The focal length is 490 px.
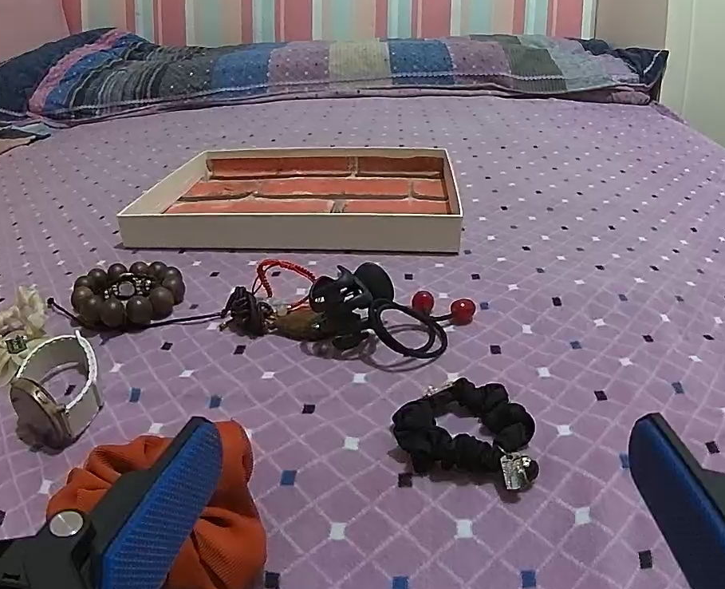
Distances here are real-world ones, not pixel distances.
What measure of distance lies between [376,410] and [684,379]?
0.184m

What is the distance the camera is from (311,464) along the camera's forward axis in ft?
0.738

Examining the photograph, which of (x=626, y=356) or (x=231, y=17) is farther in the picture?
(x=231, y=17)

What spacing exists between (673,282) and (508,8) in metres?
1.706

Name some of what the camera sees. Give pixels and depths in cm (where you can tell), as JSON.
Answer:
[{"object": "white-strap watch", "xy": [56, 393]}, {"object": "black scrunchie", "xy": [466, 432]}, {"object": "wooden bead bracelet", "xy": [128, 293]}, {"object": "shallow white tray", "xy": [295, 237], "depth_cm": 43.3}, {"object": "orange scrunchie", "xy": [231, 540], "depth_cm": 16.8}]

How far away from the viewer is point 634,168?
2.098 feet

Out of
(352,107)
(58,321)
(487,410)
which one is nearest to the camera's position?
(487,410)

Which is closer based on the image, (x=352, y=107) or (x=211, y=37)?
(x=352, y=107)

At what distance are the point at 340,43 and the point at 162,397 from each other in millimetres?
1252

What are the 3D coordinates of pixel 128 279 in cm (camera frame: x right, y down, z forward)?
(-19.1, -1.1, 37.1)

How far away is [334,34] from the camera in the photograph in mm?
1727

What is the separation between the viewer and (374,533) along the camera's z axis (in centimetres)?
19.3

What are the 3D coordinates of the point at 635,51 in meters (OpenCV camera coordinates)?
(0.845, -0.776, 1.250)

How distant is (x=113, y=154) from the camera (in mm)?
849

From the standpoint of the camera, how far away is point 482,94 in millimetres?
1211

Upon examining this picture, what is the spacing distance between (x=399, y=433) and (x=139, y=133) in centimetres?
105.5

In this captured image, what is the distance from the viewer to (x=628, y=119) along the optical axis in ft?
3.330

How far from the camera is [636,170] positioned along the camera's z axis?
63.2 centimetres
